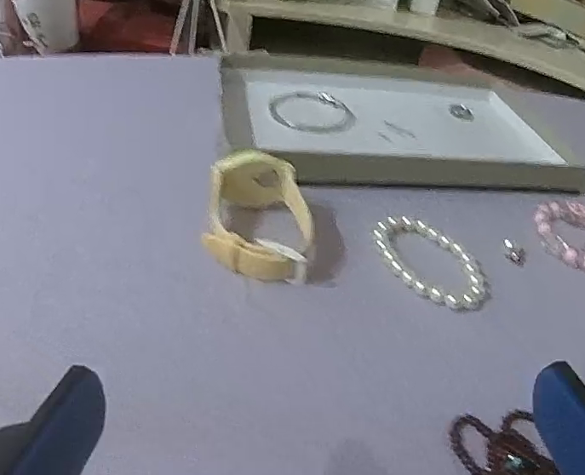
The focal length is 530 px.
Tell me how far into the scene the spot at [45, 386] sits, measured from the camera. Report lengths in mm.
About 206mm from the camera.

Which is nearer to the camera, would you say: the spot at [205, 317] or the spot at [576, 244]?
Looks like the spot at [205, 317].

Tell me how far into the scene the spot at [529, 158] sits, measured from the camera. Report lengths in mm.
The camera is 438mm from the spot at [529, 158].

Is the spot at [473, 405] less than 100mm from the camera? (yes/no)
No

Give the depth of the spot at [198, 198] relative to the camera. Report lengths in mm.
About 330mm.

